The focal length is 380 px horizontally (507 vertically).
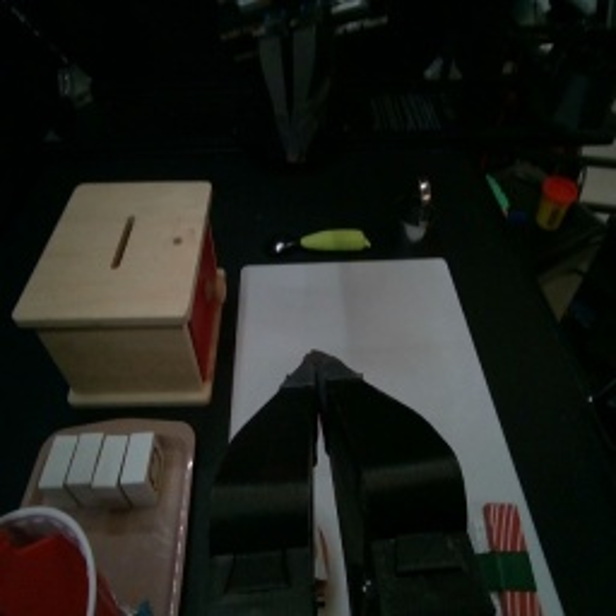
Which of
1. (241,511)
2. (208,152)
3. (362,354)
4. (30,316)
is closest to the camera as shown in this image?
(241,511)

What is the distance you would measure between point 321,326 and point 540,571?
272 mm

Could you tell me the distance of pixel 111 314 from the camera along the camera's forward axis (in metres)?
0.314

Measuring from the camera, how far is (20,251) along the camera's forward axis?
0.516 m

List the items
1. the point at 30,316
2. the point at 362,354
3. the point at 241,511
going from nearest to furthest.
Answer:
1. the point at 241,511
2. the point at 30,316
3. the point at 362,354

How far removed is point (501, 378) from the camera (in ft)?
1.360

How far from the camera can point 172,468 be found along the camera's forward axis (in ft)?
1.162

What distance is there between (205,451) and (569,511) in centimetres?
34.5

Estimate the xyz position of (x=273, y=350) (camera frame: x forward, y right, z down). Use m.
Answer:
(0.432, -0.041, 0.034)

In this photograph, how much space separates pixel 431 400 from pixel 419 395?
1.3 cm

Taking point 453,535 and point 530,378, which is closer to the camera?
point 453,535

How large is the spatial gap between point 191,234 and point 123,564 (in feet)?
0.738

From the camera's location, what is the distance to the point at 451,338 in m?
0.442

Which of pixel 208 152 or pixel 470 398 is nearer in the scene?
pixel 470 398

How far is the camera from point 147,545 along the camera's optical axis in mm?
321

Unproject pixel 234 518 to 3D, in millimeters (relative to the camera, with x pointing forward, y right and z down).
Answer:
(70, -14, 29)

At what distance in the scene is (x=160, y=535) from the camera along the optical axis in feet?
1.065

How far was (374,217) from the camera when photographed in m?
0.551

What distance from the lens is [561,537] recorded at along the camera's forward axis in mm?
332

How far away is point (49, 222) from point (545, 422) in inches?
26.42

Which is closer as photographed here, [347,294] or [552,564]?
[552,564]

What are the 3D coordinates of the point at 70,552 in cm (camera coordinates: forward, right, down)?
(23.9, -15.2, 11.6)

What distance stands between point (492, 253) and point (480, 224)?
46 mm
